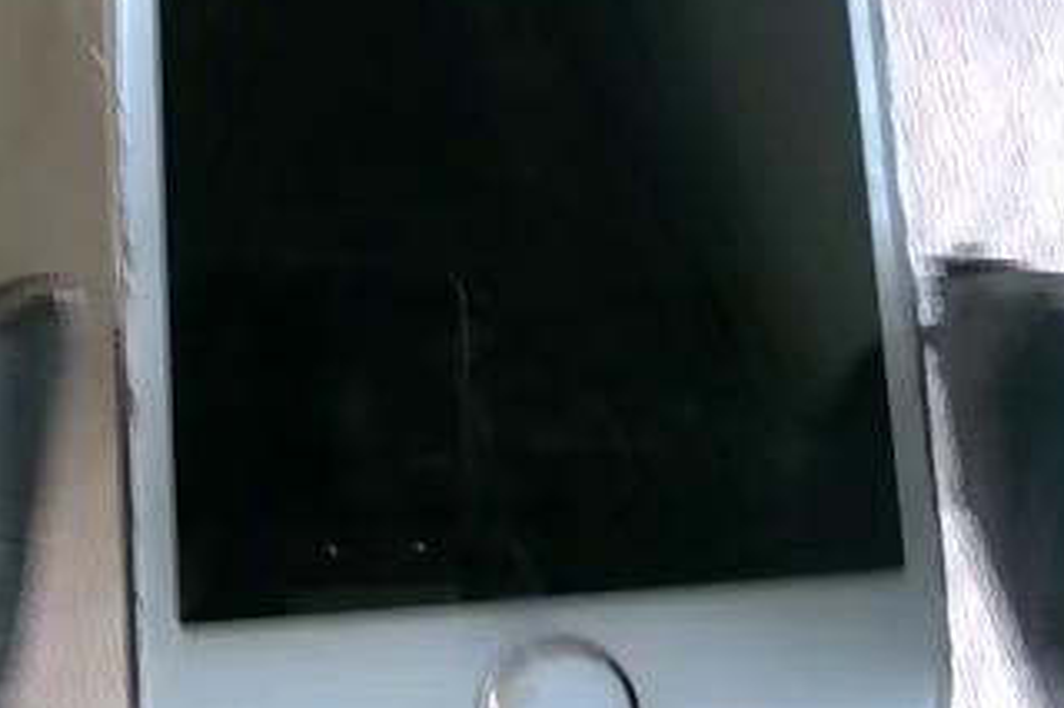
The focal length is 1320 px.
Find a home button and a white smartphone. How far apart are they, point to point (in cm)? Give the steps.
Home button: pixel (560, 703), depth ≈ 8.7 cm
White smartphone: pixel (536, 516), depth ≈ 8.8 cm
Gap in the image plane ≈ 1.2 cm
Depth gap = 8.8 − 8.7 = 0.1 cm
Total distance = √(gap in the image plane² + depth gap²) = √(1.2² + 0.1²) = 1.2 cm
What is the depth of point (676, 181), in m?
0.092
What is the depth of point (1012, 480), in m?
0.090
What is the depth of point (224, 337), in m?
0.087
